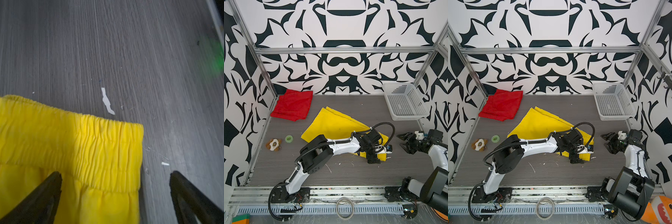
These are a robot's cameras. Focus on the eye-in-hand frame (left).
To center on the yellow fabric at pixel (28, 136), the arm must translate left.
Looking down the gripper's axis, the fingertips are behind the yellow fabric at pixel (28, 136) by 31 mm.
Judging by the wrist camera, the tool tip reaches alignment with the yellow fabric at pixel (28, 136) by moving up.
